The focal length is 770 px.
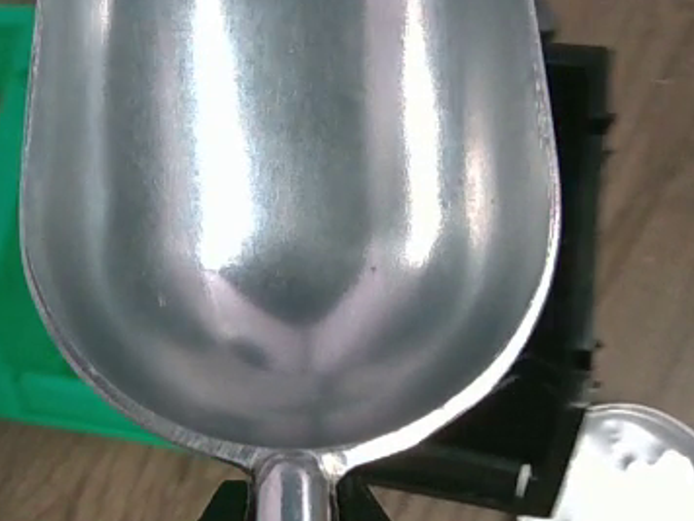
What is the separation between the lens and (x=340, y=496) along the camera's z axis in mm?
85

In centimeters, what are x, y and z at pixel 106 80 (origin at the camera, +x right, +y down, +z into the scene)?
(-4.1, -3.1, 12.7)

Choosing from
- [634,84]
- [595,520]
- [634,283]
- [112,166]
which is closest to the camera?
[112,166]

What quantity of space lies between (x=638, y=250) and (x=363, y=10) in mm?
260

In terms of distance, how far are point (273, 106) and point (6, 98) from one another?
0.222 m

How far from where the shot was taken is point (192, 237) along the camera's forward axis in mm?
133

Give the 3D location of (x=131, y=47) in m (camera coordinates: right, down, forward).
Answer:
(-0.038, -0.037, 0.130)

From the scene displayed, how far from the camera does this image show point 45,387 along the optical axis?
315 mm

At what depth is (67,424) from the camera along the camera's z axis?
0.326 meters

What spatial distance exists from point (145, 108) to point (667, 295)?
0.290m

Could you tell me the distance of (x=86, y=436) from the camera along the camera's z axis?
0.359 meters

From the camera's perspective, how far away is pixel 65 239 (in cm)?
11.8

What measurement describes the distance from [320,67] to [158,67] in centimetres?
2.9

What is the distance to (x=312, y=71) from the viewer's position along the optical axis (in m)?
0.140

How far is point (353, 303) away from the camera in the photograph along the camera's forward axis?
5.32 inches

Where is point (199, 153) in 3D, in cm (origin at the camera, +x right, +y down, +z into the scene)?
(-2.6, -1.9, 13.5)

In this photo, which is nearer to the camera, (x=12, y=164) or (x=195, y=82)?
(x=195, y=82)

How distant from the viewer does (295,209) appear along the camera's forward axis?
5.41 inches

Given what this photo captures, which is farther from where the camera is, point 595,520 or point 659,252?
point 659,252

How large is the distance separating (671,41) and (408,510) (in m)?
0.261

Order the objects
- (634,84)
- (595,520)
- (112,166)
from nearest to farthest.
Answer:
(112,166) < (595,520) < (634,84)

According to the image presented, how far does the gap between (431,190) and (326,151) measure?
0.066ft

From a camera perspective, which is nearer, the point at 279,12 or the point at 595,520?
the point at 279,12
